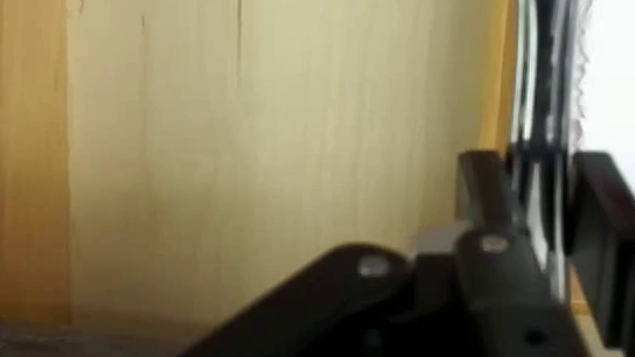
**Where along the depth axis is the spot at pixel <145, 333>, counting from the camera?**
~451mm

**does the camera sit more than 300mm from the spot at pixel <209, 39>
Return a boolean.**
True

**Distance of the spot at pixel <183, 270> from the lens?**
~436mm

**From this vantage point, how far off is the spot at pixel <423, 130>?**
~389mm

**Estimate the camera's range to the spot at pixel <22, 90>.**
~386mm

